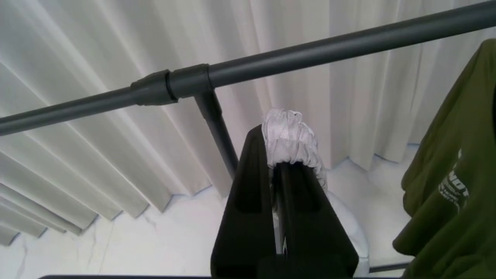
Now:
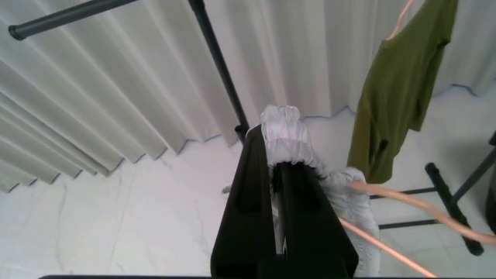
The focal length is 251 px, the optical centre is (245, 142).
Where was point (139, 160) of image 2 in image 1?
[117, 218]
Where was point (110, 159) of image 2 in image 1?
[82, 216]
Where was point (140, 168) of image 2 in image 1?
[118, 226]
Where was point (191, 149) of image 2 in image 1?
[178, 205]
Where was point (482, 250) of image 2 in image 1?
out of view
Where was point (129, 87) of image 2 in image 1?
[107, 143]
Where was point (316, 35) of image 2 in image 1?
[320, 89]
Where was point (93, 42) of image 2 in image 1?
[66, 96]
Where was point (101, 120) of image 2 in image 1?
[74, 177]
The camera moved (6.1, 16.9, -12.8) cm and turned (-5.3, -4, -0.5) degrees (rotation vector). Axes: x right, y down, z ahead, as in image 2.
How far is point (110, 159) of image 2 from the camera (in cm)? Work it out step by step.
Same point in image 1: (82, 216)
Lens distortion: small
Corrected for the turn = (82, 216) rotated by (5.3, 4, 0.5) degrees = (109, 188)
Disparity in y = 188 - 159 = 29 px
Pixels from centre = 188 - 142 = 46 px
Depth = (focal length * move down - pixels from centre * move ahead) / disparity = (251 * 16.9 - 46 * (-12.8)) / 29 = (4241.9 - (-588.8)) / 29 = 4830.7 / 29 = 166.6 cm
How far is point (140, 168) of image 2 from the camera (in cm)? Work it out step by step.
Same point in image 1: (118, 226)
Lens distortion: small
Corrected for the turn = (118, 226) rotated by (5.3, 4, 0.5) degrees = (142, 198)
Disparity in y = 198 - 168 = 30 px
Pixels from centre = 198 - 142 = 56 px
Depth = (focal length * move down - pixels from centre * move ahead) / disparity = (251 * 16.9 - 56 * (-12.8)) / 30 = (4241.9 - (-716.8)) / 30 = 4958.7 / 30 = 165.3 cm
